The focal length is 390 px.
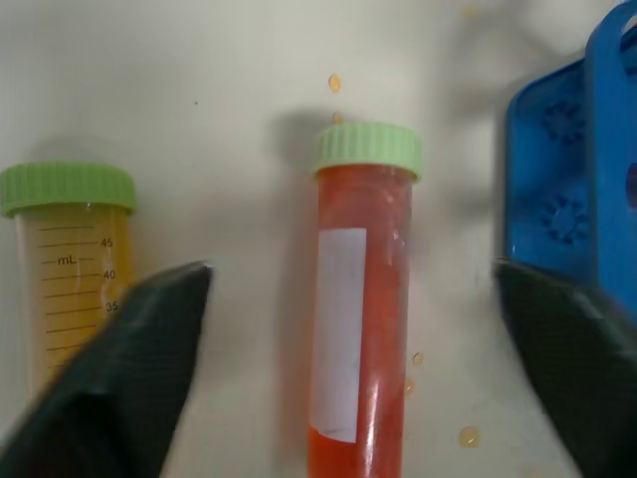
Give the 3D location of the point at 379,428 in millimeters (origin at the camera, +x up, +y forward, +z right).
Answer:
(-54, 110, 18)

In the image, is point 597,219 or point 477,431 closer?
point 597,219

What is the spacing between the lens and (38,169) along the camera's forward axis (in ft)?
0.357

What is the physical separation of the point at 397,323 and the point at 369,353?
12 millimetres

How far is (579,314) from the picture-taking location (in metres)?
0.067

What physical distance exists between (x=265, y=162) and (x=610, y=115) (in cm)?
10.3

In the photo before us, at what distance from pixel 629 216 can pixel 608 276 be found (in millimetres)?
17

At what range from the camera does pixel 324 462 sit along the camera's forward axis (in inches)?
4.41

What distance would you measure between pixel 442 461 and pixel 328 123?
4.87 inches

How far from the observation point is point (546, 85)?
0.435 feet

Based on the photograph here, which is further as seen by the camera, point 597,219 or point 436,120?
point 436,120

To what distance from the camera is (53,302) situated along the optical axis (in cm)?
11.1

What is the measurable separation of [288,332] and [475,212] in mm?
79

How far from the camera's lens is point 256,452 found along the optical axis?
0.412 ft

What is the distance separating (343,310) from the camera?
11.2 centimetres

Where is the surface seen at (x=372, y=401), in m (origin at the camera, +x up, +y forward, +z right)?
(-0.046, 0.110, 0.016)

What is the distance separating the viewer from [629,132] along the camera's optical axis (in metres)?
0.100

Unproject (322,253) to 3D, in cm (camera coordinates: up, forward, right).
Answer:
(-0.4, 11.9, 0.2)

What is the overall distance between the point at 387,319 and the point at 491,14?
126 millimetres

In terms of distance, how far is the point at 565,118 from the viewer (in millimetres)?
129
